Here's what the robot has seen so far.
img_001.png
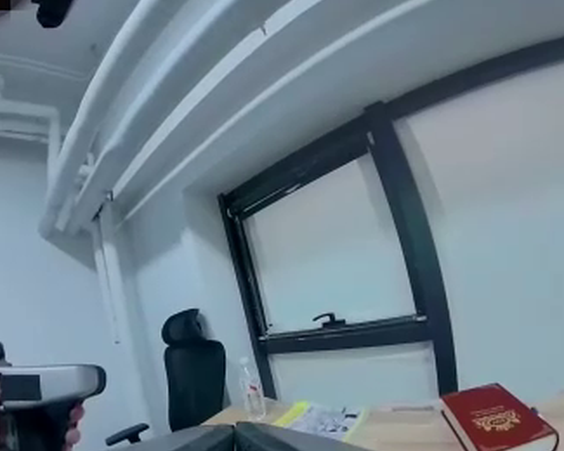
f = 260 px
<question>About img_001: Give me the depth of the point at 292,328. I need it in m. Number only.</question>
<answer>1.34</answer>
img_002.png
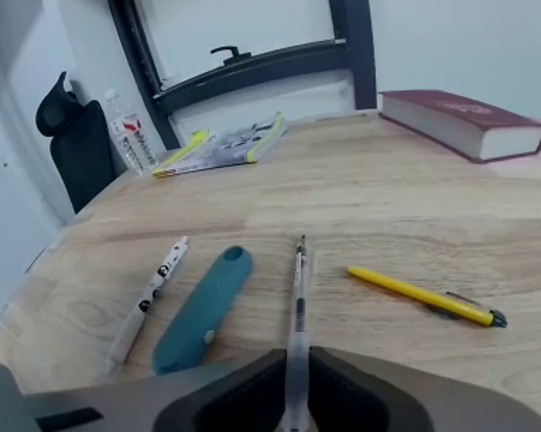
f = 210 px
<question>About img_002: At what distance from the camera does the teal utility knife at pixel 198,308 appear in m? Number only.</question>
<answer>0.13</answer>
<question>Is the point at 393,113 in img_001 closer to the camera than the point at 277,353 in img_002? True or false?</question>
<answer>False</answer>
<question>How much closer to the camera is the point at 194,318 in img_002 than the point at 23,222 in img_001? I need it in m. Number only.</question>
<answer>1.21</answer>
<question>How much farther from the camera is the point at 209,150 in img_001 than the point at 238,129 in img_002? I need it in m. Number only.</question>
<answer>0.75</answer>
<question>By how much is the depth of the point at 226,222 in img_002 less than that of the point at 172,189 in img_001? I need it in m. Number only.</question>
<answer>1.19</answer>
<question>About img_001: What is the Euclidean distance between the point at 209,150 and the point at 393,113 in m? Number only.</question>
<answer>0.85</answer>
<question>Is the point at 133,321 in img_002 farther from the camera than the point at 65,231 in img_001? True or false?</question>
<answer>False</answer>
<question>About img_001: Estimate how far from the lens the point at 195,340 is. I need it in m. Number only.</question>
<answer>1.14</answer>
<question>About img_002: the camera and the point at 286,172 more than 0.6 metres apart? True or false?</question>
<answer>False</answer>
